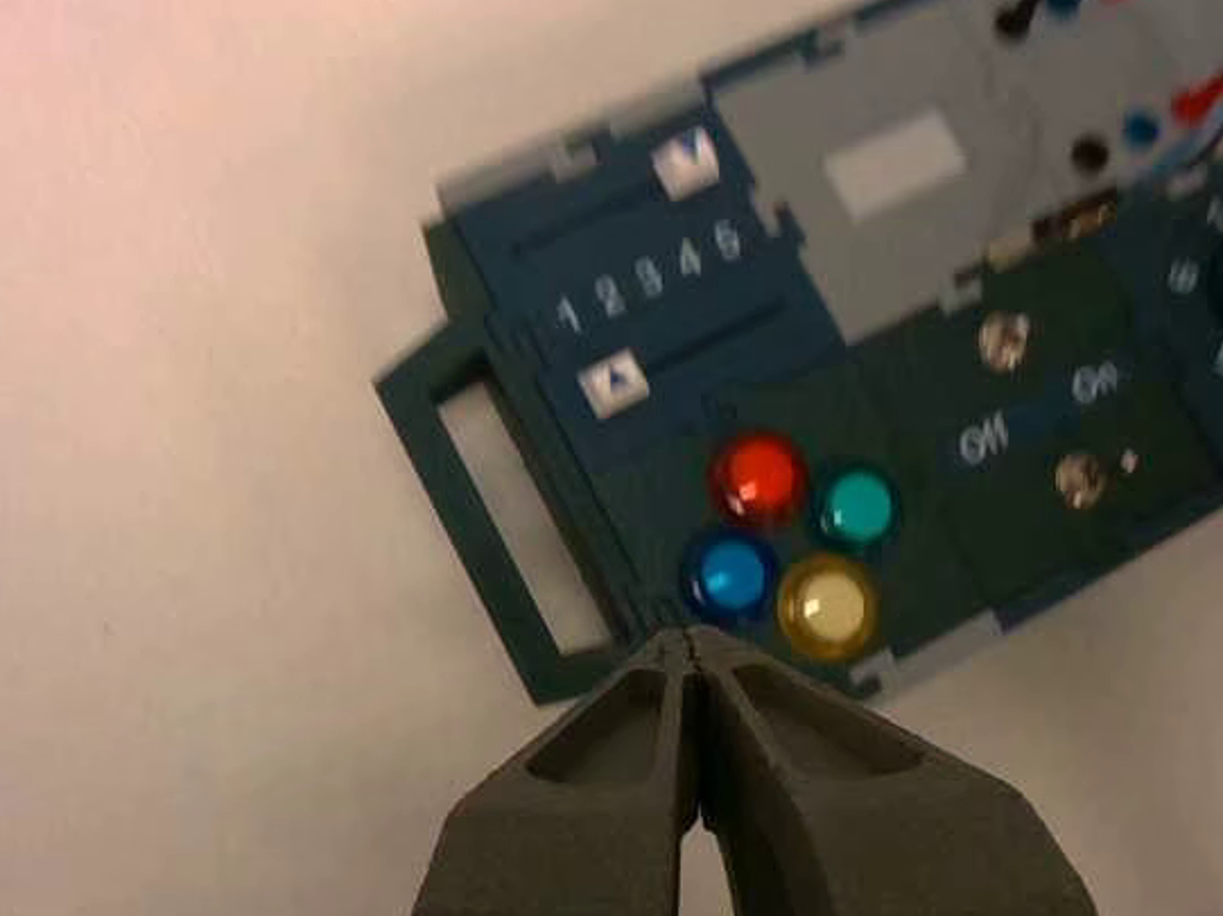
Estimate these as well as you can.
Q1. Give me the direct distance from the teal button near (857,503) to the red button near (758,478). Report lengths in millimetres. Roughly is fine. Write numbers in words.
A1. thirty-three millimetres

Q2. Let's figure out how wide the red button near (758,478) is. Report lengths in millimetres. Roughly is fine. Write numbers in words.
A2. thirty millimetres

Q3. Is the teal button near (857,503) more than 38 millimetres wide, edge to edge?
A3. no

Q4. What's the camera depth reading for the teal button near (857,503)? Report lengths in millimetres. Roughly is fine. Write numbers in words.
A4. three hundred twelve millimetres

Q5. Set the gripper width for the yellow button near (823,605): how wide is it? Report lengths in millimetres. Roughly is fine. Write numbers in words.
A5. thirty-one millimetres

